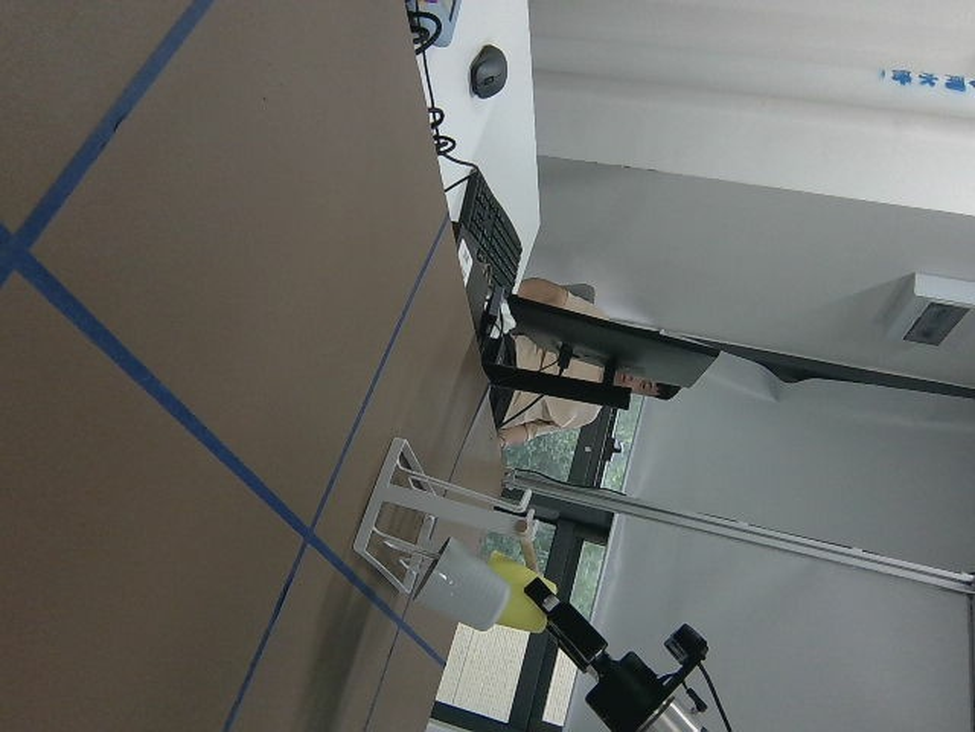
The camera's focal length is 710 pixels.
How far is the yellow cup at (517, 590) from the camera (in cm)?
78.0
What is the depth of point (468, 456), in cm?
115.7
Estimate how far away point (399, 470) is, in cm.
82.2
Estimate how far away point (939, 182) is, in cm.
219.2
